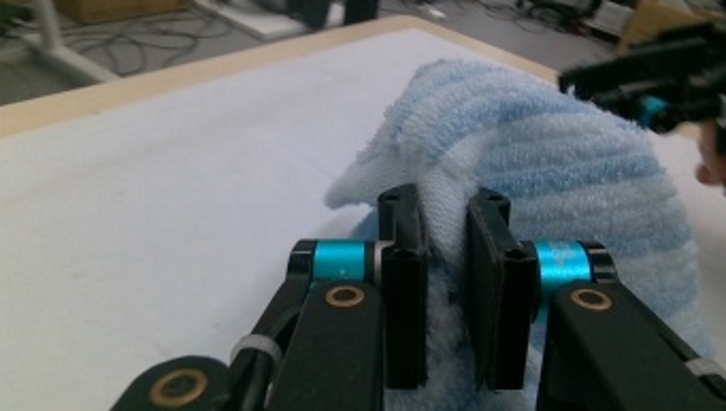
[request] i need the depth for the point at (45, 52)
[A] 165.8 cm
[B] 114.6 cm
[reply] [A] 165.8 cm
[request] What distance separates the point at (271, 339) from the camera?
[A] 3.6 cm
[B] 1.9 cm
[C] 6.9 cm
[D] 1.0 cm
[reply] [C] 6.9 cm
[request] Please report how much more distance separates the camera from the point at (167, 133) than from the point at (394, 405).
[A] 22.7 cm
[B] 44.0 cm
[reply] [A] 22.7 cm
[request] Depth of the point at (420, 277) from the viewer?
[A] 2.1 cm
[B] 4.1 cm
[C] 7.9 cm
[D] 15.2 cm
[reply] [C] 7.9 cm
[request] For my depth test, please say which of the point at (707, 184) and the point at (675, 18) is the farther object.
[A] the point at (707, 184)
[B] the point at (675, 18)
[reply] [B] the point at (675, 18)
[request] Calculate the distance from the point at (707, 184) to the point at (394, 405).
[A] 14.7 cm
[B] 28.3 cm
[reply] [B] 28.3 cm
